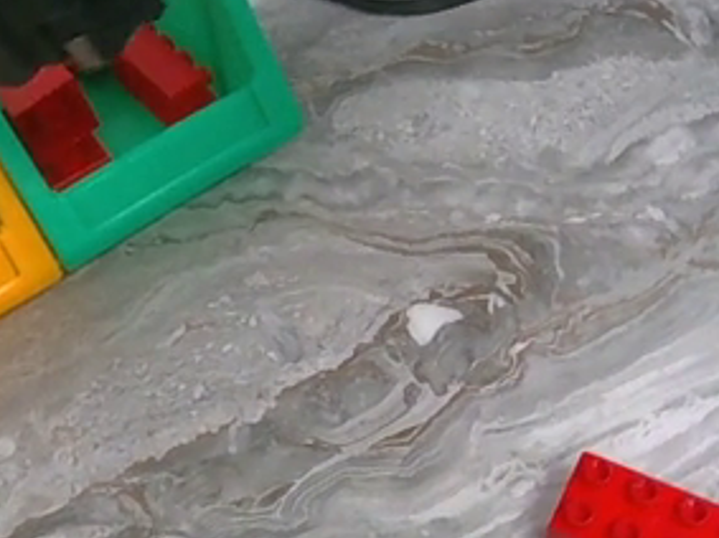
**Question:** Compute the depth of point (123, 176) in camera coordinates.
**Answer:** 0.408 m.

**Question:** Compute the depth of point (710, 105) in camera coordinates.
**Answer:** 0.455 m.

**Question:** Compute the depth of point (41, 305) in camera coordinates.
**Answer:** 0.428 m.

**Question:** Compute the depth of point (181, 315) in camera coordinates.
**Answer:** 0.418 m.

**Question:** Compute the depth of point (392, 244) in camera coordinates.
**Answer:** 0.429 m.

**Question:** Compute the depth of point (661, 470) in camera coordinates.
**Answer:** 0.359 m.

